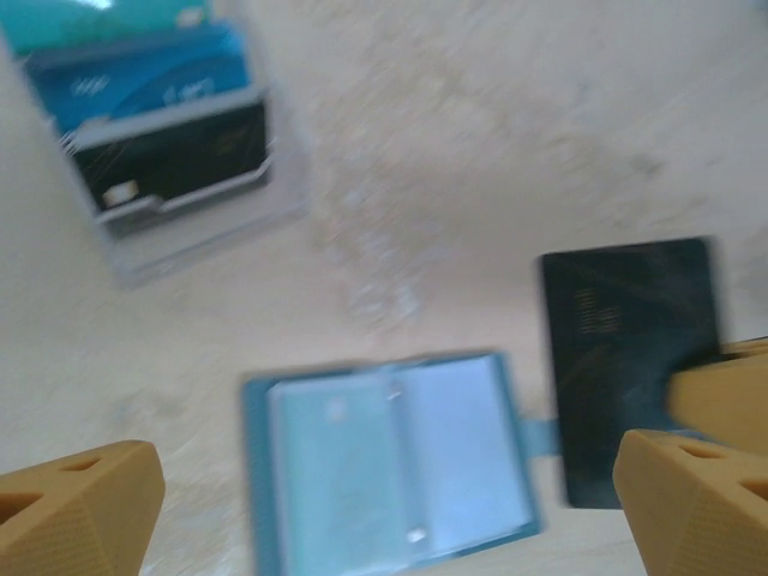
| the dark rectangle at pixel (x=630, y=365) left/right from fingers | right by 8.0 cm |
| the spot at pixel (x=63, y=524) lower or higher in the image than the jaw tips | lower |
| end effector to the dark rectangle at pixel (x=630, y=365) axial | 5.5 cm |
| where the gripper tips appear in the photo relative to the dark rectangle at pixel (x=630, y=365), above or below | below |
